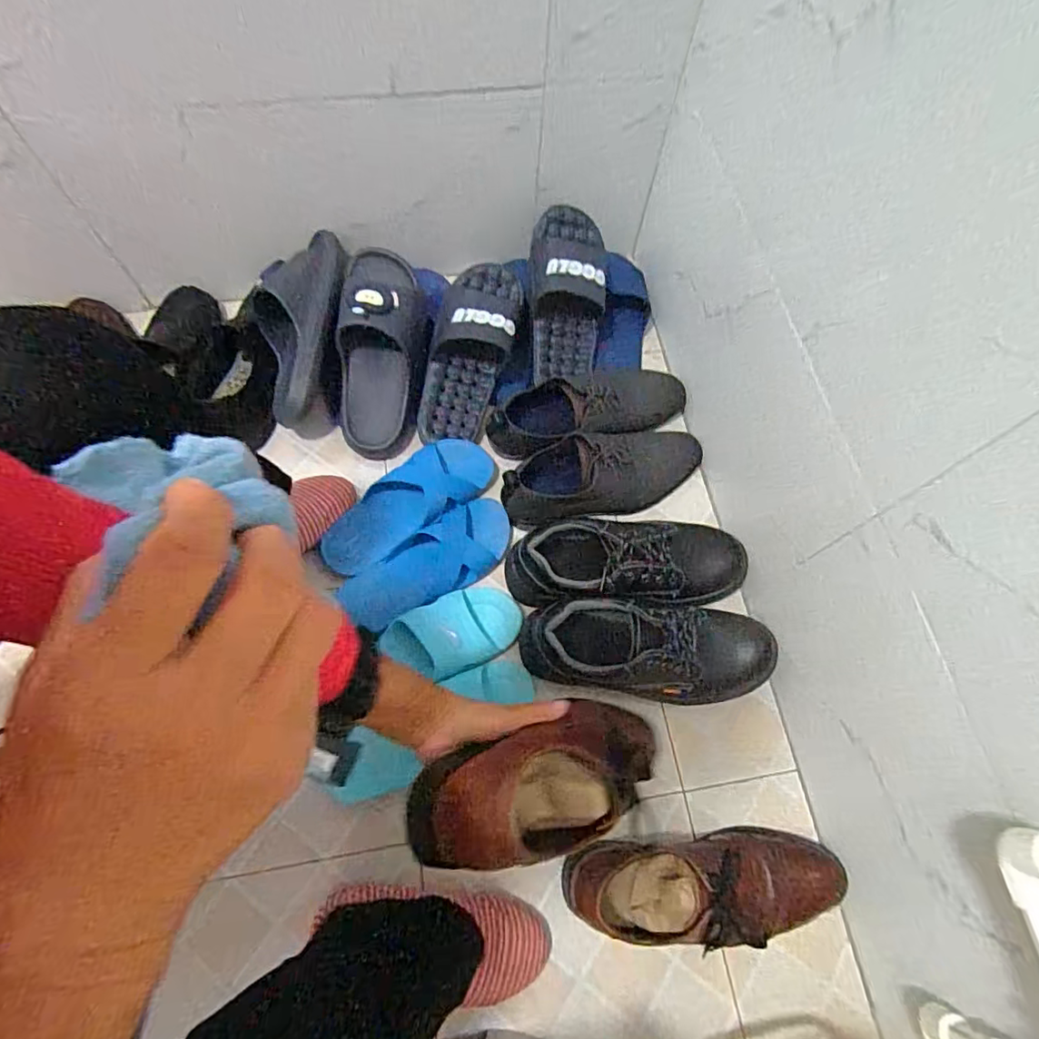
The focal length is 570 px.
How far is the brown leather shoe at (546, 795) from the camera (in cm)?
45.7
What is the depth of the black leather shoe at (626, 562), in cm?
66.7
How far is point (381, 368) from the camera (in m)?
0.714
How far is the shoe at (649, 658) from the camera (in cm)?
63.4
